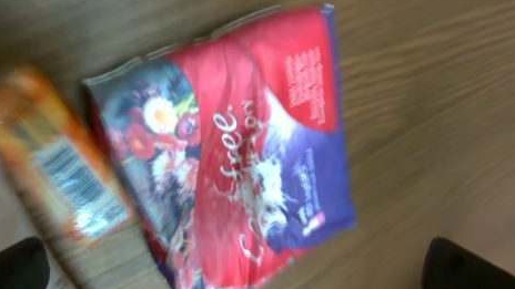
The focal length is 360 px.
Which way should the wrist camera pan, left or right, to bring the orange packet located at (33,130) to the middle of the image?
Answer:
Left.
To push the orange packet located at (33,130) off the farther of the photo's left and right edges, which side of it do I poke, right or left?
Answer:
Left.
